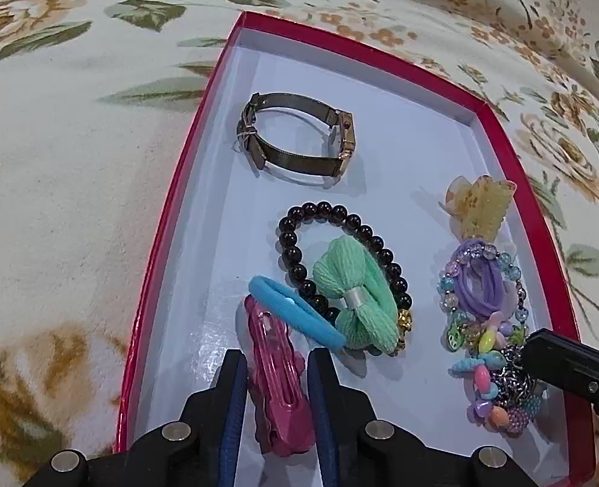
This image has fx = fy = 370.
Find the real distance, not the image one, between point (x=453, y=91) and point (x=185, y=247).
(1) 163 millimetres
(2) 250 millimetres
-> (2) 250 millimetres
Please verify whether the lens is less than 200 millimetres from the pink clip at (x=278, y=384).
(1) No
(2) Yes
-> (2) Yes
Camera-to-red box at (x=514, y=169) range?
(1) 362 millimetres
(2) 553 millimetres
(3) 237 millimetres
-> (3) 237 millimetres
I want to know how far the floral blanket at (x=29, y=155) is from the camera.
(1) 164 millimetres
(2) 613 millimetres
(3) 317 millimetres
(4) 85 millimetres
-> (1) 164 millimetres
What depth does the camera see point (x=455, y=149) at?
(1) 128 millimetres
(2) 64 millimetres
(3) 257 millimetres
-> (3) 257 millimetres
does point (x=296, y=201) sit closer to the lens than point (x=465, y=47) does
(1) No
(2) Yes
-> (2) Yes
